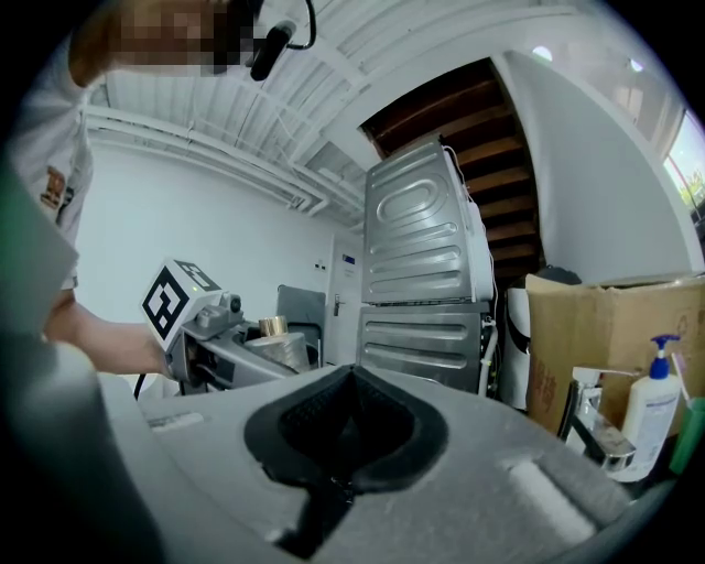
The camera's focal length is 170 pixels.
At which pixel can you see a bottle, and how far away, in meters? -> (274, 344), 0.15 m
